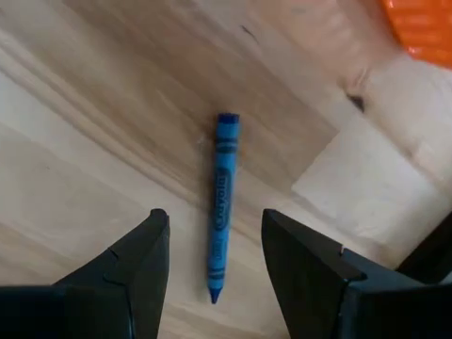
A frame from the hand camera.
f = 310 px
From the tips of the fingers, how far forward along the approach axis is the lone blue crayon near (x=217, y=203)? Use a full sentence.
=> In the gripper's forward direction, the gap from the tips to the lone blue crayon near (x=217, y=203) measures 2.3 cm.
